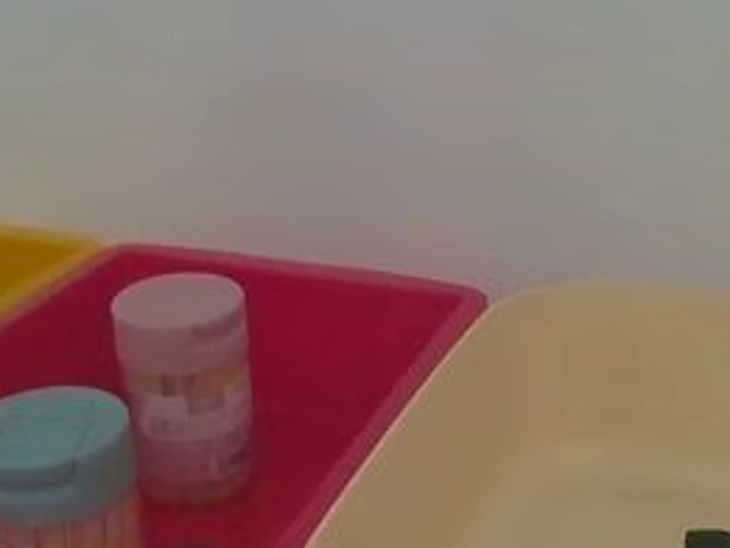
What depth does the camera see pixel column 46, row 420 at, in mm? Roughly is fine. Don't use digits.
Three hundred thirty millimetres.
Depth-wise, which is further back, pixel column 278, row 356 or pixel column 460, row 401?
Pixel column 278, row 356.
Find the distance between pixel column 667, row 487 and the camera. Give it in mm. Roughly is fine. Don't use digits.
Four hundred thirty-seven millimetres.
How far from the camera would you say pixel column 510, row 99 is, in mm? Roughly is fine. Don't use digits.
Four hundred eighty-seven millimetres.
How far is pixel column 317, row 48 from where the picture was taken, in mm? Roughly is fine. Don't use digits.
Five hundred fourteen millimetres.
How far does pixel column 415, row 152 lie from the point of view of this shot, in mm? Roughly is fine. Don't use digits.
Five hundred fifteen millimetres.
